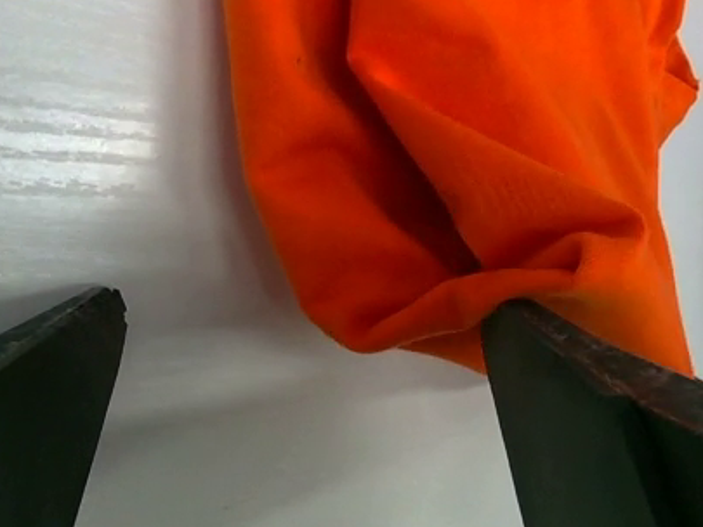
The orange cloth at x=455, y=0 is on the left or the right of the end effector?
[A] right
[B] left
A

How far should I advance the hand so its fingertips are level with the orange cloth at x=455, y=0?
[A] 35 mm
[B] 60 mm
B

